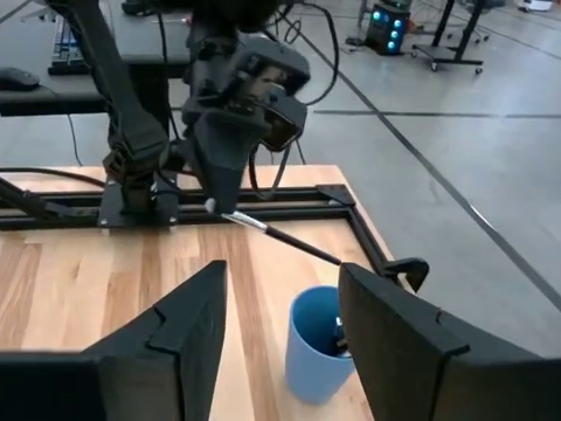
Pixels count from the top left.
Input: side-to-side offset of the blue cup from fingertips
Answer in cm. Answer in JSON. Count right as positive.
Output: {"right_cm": 5.7}
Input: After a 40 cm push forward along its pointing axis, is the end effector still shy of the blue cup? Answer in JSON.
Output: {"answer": false}
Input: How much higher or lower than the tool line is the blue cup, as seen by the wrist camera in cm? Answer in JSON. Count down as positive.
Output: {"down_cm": 21.3}
